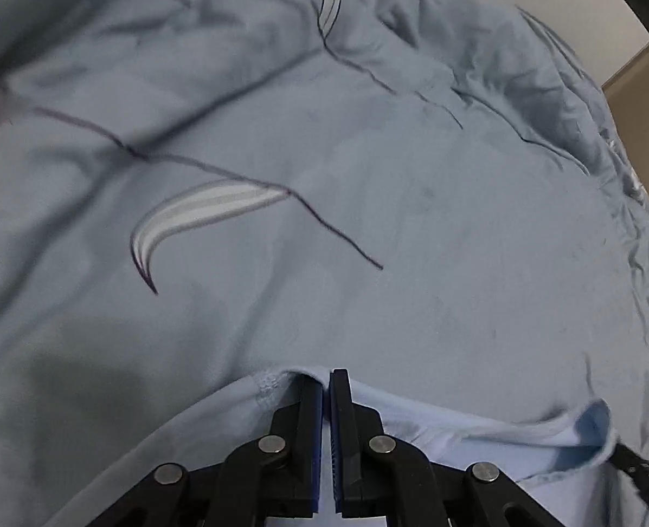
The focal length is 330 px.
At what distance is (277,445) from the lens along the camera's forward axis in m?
0.069

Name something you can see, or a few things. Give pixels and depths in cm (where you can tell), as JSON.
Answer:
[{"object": "duvet", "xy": [369, 153]}, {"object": "T-shirt", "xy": [477, 429], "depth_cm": 13.0}]

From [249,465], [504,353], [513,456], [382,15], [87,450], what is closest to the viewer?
[249,465]

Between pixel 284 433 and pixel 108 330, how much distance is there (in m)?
0.085

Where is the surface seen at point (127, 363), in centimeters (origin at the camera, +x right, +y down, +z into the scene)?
(-7.8, 3.8, 11.1)

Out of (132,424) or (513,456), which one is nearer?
(132,424)

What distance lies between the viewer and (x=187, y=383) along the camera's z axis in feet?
0.384

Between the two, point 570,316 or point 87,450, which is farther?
point 570,316

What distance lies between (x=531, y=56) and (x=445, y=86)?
0.125 m

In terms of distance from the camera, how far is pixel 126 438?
0.094 m

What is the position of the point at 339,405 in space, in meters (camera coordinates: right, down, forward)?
(0.004, 0.040, 0.088)

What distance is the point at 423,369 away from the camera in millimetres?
163

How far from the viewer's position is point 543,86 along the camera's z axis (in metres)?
0.285

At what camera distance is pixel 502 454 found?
135 mm

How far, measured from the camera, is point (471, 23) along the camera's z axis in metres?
0.262

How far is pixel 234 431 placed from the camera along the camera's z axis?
0.103 metres

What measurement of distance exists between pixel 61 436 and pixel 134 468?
1.47 inches

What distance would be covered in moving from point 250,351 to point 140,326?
0.157 ft
